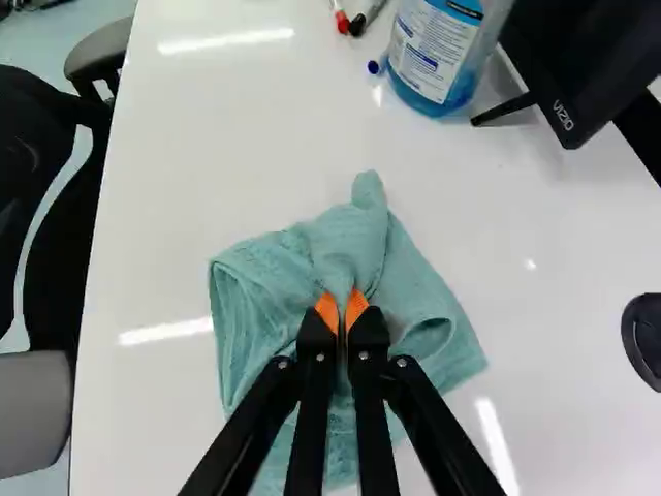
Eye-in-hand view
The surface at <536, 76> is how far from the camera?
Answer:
9.2 inches
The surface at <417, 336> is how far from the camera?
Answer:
6.6 inches
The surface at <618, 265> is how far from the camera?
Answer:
8.8 inches
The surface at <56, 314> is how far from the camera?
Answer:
16.5 inches
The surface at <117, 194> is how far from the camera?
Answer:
9.7 inches
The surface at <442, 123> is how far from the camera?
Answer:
11.1 inches
